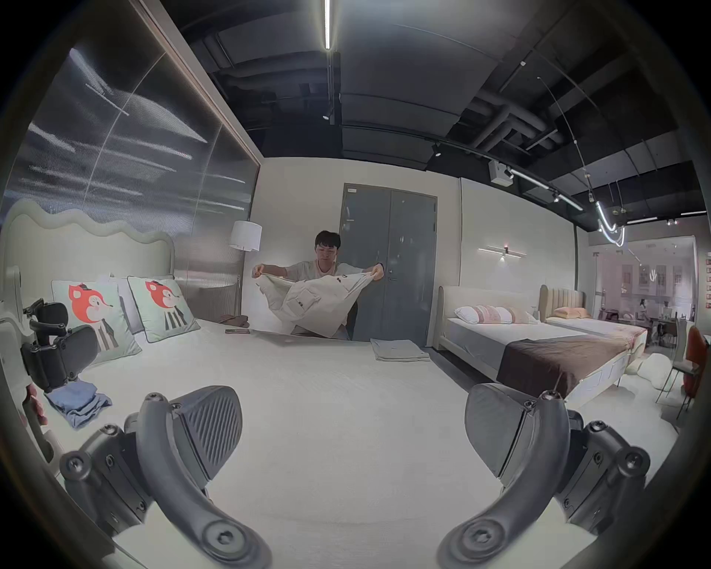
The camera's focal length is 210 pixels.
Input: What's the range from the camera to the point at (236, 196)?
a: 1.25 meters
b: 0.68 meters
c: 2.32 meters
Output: c: 2.32 meters
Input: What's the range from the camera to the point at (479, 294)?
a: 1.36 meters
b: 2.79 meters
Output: b: 2.79 meters
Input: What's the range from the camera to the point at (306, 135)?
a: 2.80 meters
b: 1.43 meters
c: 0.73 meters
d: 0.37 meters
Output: a: 2.80 meters
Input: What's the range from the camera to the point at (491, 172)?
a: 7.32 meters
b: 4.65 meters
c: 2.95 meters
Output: c: 2.95 meters
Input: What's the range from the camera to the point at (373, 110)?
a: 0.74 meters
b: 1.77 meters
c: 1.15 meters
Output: b: 1.77 meters
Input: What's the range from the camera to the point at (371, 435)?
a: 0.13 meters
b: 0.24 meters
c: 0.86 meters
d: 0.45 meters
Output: d: 0.45 meters
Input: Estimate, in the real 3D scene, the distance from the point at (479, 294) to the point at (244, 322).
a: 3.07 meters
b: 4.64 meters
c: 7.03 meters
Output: a: 3.07 meters
